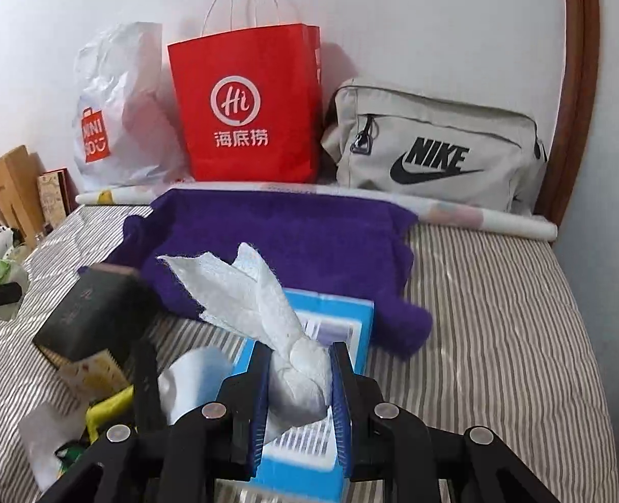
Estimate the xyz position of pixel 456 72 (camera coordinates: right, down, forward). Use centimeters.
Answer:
(26.6, -32.9, 45.6)

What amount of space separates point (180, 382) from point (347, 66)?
54.7 cm

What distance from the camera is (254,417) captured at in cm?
7.3

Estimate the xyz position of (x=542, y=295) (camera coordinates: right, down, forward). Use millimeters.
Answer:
(301, 51, 320)

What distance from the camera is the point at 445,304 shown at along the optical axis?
1.042 ft

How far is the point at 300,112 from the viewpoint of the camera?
445 mm

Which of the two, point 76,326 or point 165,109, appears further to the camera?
point 165,109

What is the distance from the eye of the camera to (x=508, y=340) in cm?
27.5

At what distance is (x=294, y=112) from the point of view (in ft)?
1.458

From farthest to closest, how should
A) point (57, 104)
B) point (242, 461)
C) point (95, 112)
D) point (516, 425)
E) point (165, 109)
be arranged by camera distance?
point (57, 104) > point (165, 109) > point (95, 112) > point (516, 425) > point (242, 461)

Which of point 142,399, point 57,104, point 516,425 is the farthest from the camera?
point 57,104

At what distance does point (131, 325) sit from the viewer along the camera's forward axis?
27.1 centimetres

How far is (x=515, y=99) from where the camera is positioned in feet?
1.483

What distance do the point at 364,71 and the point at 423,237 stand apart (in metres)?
0.322

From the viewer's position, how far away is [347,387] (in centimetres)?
8.7

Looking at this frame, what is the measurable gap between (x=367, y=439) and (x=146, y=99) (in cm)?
58.3

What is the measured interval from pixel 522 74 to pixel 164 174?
701 mm

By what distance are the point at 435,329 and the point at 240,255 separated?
231 millimetres

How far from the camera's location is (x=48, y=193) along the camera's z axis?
0.733 meters

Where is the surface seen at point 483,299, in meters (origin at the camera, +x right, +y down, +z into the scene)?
(0.203, 0.053, 0.322)

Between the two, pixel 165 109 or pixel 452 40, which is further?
pixel 165 109

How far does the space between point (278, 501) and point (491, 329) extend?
262mm

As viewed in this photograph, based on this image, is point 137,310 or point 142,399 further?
point 137,310
